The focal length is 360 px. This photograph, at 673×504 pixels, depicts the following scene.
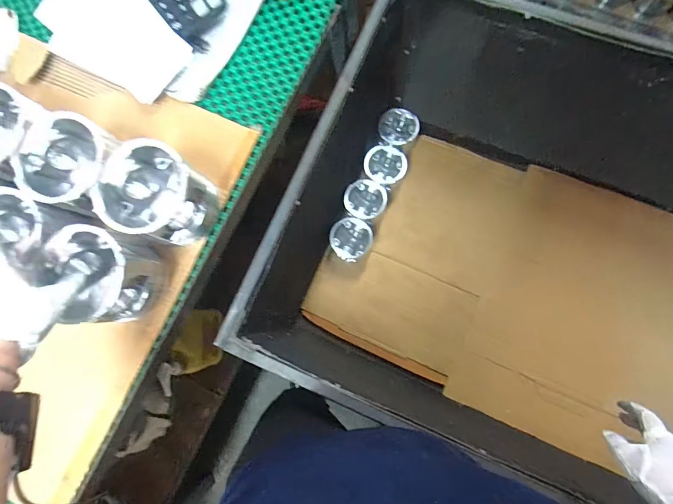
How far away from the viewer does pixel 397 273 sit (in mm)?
1076

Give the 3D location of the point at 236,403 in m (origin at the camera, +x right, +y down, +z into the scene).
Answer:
(-0.363, 0.550, 1.291)

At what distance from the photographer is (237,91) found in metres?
0.542

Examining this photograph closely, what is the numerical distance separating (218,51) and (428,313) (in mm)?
852

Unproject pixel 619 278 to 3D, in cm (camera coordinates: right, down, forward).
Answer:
(89.3, 8.4, 112.2)

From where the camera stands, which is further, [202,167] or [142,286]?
[202,167]

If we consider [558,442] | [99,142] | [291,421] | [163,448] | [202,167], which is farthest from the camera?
[558,442]

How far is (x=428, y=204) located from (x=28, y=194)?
1.059 metres

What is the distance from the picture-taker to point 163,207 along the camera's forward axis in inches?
16.51

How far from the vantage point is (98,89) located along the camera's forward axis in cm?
55.5

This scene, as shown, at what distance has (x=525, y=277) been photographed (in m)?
1.311

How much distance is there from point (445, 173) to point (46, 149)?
1.059m

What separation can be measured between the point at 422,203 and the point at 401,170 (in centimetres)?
21.2

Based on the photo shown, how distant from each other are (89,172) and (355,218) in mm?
702

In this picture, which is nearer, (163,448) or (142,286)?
(142,286)

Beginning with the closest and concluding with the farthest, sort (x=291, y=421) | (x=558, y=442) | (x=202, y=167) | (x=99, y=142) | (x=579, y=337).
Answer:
(x=99, y=142) → (x=202, y=167) → (x=291, y=421) → (x=558, y=442) → (x=579, y=337)

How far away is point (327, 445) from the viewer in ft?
2.648

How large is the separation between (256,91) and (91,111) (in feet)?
0.839

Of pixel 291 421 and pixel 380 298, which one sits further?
pixel 380 298

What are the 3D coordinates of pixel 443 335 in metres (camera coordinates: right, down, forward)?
(0.321, 0.251, 1.068)

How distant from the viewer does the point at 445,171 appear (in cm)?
120.1

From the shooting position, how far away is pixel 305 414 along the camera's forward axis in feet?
2.769

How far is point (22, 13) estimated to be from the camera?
60.0 cm
